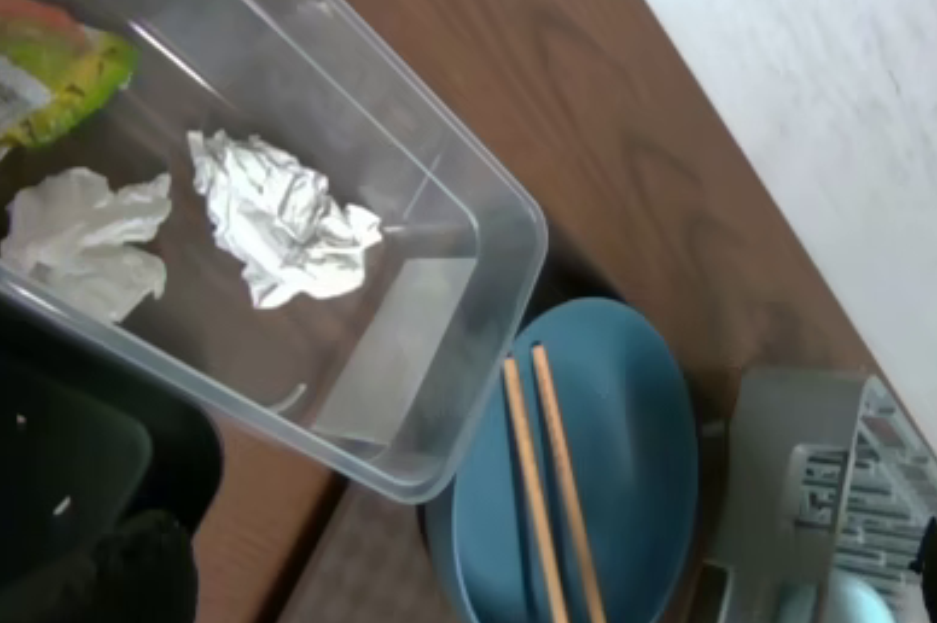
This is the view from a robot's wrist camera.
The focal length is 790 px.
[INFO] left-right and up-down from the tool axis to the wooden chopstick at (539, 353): 9 millimetres left, then 164 millimetres down.
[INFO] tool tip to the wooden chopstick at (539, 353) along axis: 310 millimetres.
